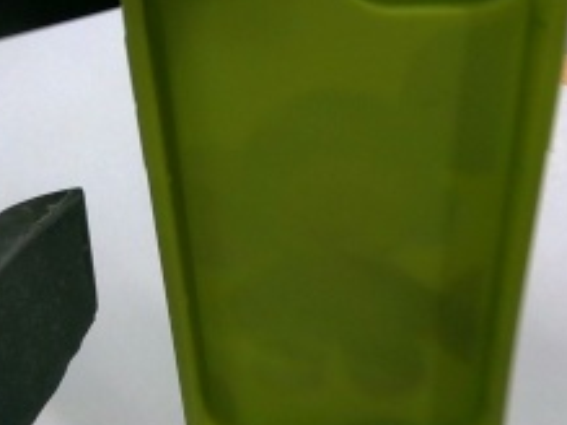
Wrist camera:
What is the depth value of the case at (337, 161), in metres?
0.096
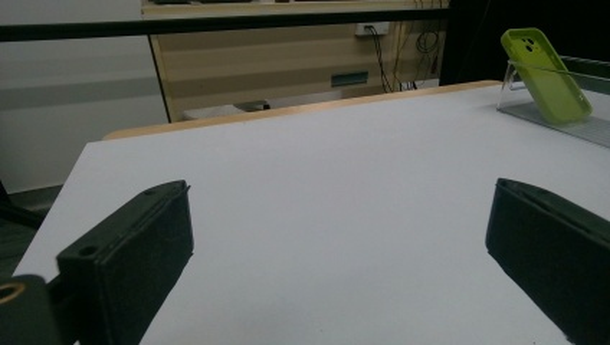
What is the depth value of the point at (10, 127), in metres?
1.186
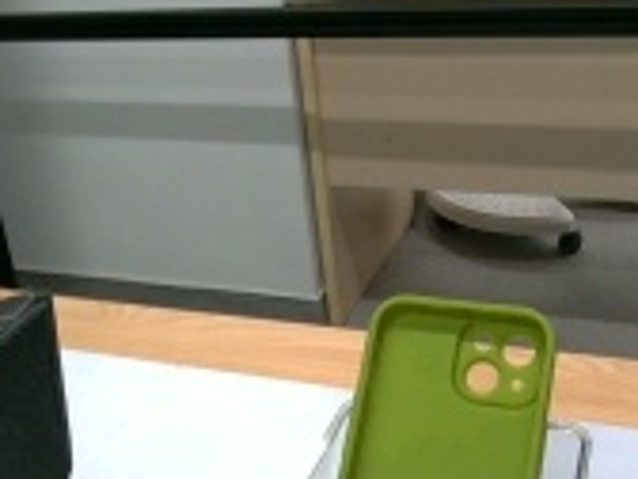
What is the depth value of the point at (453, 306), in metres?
0.330
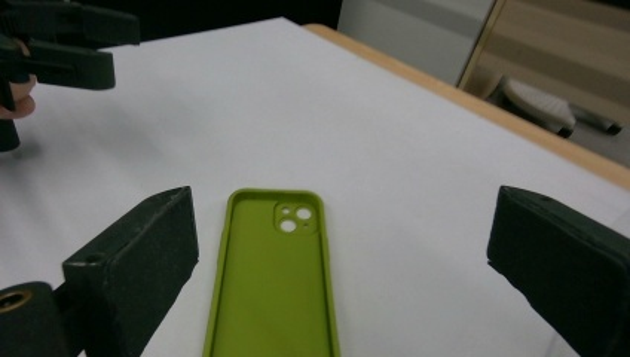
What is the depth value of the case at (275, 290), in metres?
0.214
